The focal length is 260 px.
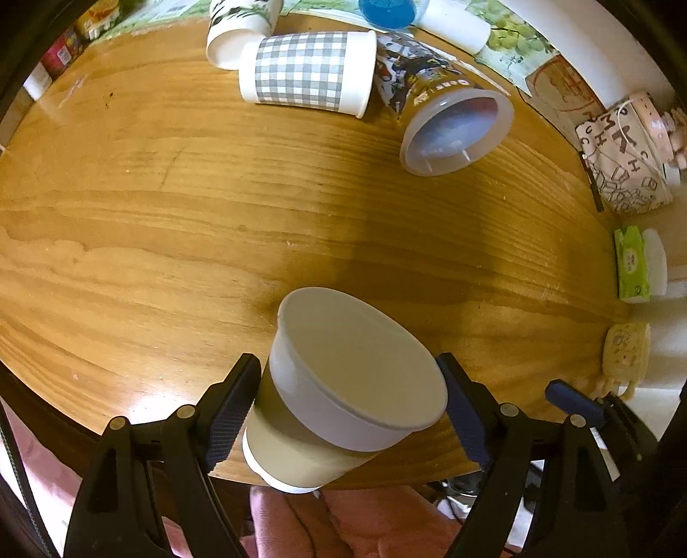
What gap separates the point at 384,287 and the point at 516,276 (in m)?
0.136

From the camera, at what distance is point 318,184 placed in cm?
16.9

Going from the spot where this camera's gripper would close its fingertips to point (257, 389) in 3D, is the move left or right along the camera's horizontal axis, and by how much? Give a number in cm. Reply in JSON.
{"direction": "left", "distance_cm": 3.7}

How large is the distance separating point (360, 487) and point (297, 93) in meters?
0.282

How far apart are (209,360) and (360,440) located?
0.370 ft

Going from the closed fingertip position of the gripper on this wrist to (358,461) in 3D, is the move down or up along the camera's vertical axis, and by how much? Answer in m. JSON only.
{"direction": "down", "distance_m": 0.035}

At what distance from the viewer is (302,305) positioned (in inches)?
3.65

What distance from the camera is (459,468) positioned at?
0.179 m

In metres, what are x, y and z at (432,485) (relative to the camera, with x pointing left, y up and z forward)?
(-0.280, -0.629, 0.630)

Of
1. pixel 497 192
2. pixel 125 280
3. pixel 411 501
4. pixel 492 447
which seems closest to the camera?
pixel 492 447

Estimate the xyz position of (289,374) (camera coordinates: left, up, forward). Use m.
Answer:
(0.017, -0.027, 0.076)

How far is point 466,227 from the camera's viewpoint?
0.195 metres

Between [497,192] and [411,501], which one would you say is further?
[411,501]

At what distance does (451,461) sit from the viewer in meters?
0.177

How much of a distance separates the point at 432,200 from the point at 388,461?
0.202 metres

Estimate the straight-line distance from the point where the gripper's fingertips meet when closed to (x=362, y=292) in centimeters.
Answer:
5.2

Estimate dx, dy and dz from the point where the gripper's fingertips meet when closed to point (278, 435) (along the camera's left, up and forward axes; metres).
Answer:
(0.026, -0.023, -0.041)

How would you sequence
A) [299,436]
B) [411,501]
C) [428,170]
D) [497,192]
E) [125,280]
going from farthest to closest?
1. [411,501]
2. [497,192]
3. [428,170]
4. [125,280]
5. [299,436]

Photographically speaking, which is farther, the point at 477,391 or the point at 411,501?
the point at 411,501

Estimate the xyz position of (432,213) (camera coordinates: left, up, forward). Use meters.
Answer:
(-0.067, 0.056, 0.188)

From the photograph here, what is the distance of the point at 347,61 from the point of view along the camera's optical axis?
0.380 ft

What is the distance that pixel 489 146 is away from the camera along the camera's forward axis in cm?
16.5

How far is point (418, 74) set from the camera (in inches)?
4.79

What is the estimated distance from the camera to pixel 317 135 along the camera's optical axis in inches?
6.77

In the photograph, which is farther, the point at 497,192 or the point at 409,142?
the point at 497,192

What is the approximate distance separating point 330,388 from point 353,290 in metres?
0.105

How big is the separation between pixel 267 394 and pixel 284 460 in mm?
31
